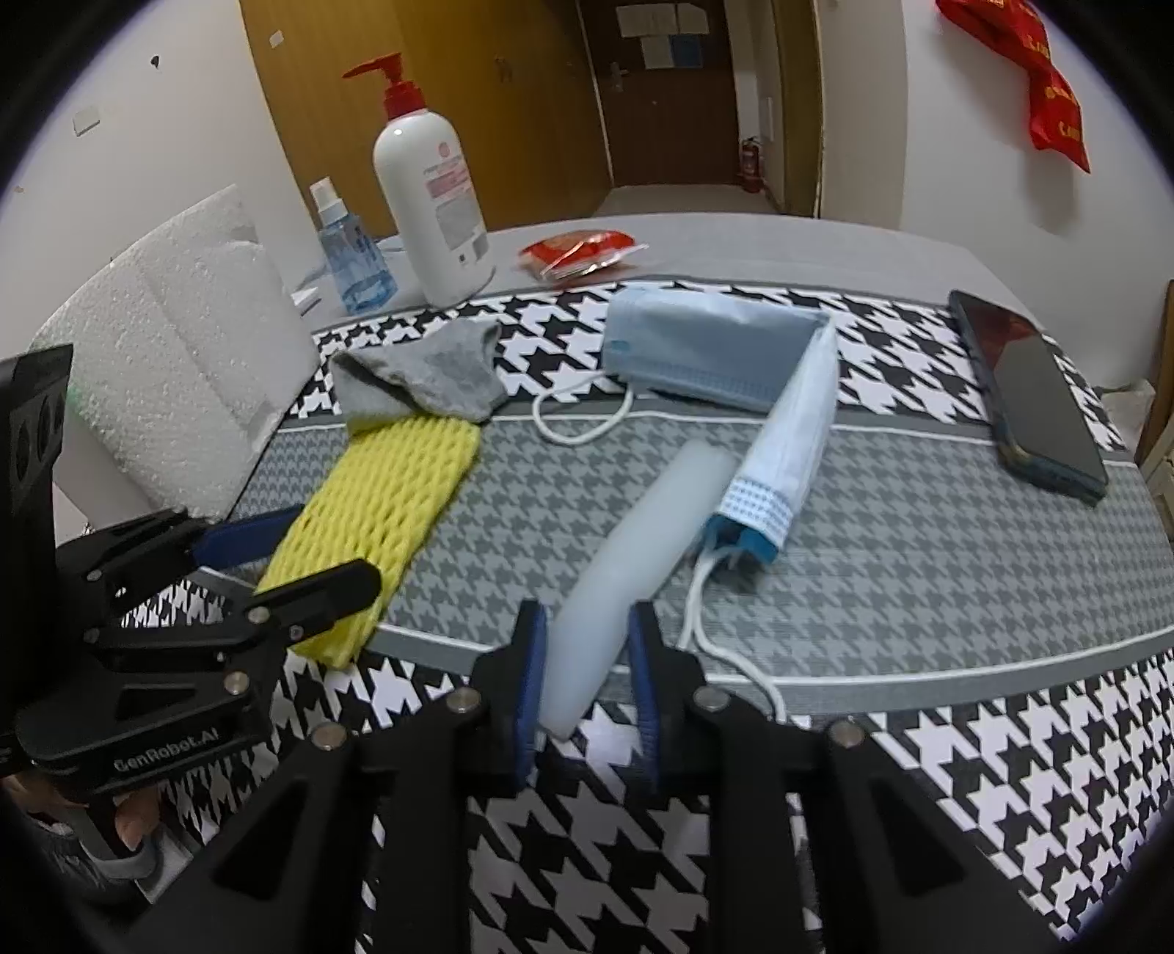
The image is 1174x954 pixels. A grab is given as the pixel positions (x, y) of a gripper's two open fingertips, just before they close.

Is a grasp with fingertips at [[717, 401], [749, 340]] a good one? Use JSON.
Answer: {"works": true}

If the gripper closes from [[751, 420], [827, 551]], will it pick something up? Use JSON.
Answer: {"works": true}

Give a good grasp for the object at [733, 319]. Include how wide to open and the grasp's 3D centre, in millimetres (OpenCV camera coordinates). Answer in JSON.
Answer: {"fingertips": [[713, 453], [860, 428]], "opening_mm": 58, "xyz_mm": [70, -21, 142]}

